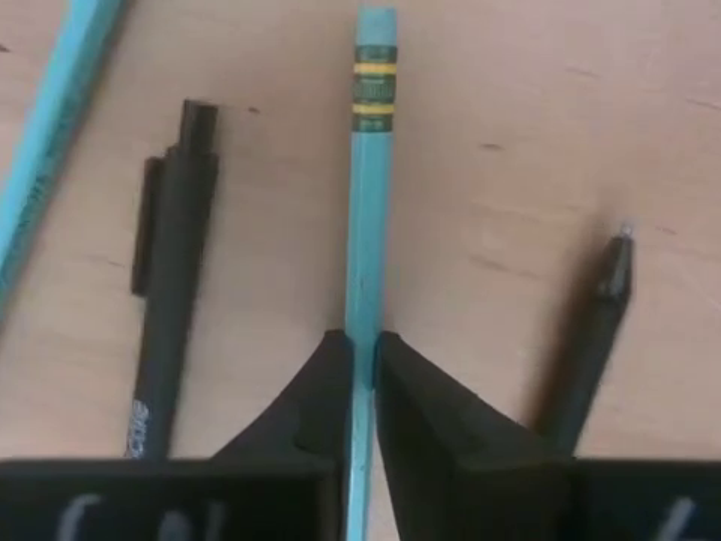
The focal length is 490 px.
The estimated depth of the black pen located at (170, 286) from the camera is 9.6 centimeters.
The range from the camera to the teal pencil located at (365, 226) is 9.6 centimeters.
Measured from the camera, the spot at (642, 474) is 3.7 centimeters away.
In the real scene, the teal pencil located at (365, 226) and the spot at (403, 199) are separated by 0.9 centimeters, point to point.
